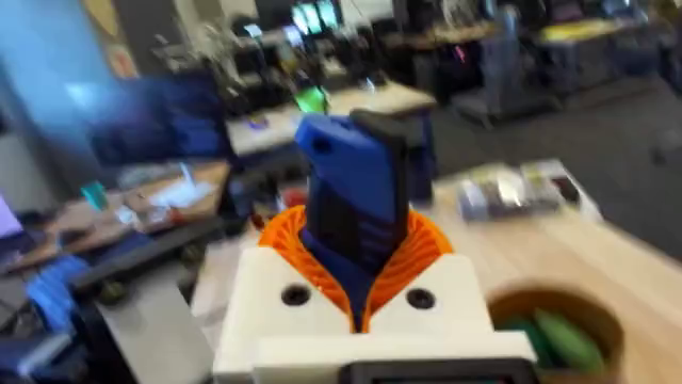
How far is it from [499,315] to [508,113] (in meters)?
3.754

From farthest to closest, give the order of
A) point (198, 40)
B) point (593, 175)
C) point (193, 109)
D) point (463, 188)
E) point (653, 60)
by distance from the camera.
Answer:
point (198, 40), point (653, 60), point (593, 175), point (193, 109), point (463, 188)

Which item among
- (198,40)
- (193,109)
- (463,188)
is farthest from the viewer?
(198,40)

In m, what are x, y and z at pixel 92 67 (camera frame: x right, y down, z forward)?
(-1.692, -0.793, 2.597)

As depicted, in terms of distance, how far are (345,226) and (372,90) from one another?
3052 millimetres

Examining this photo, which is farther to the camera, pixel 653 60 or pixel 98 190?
pixel 653 60

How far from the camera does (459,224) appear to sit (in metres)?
0.808

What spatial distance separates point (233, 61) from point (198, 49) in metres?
0.452

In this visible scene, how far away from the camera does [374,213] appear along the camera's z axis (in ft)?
0.455

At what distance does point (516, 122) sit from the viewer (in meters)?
3.756

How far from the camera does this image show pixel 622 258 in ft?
2.016

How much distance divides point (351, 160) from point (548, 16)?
5.072 metres

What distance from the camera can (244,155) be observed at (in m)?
2.301

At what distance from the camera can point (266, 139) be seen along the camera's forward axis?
2354 mm

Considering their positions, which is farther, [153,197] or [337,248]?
[153,197]

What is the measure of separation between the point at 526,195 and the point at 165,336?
70.9 centimetres

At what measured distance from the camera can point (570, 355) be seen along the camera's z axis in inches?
16.42

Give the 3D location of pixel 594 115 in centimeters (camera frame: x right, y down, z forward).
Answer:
(220.1, -62.8, 344.9)

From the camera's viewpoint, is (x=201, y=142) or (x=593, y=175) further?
(x=593, y=175)

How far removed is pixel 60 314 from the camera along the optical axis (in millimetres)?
817

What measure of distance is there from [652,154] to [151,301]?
318.6 centimetres

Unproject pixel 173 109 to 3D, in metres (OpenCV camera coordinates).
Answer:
(-0.650, -0.291, 1.469)

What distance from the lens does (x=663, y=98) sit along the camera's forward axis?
11.372 ft
